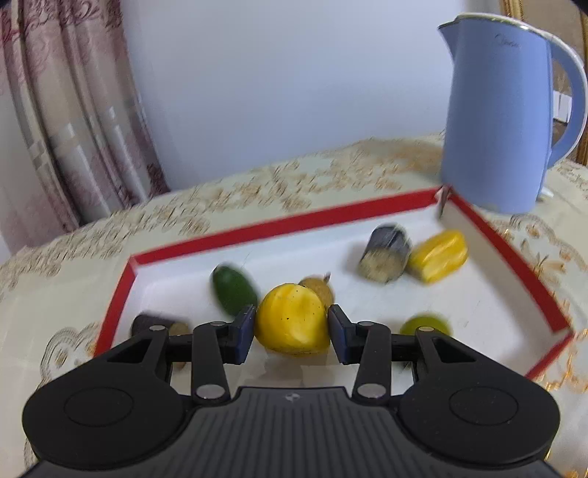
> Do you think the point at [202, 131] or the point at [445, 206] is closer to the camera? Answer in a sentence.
It's the point at [445, 206].
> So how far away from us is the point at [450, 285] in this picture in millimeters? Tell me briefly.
Estimated at 189 mm.
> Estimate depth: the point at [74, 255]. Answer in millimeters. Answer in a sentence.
Its depth is about 304 mm.
